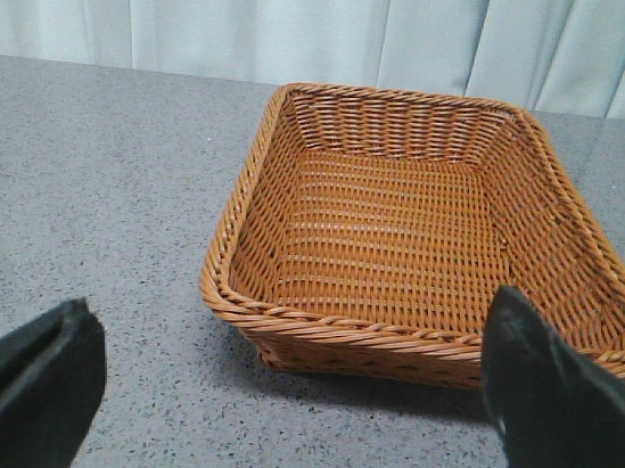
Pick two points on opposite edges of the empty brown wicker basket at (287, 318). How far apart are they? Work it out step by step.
Actual span ≈ 24.0 cm
Edge pixels: (221, 217), (618, 258)
Span in the image = √((618 − 221)² + (258 − 217)²) = 399 px
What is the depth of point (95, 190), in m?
0.476
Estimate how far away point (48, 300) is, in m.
0.363
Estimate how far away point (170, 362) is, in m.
0.328
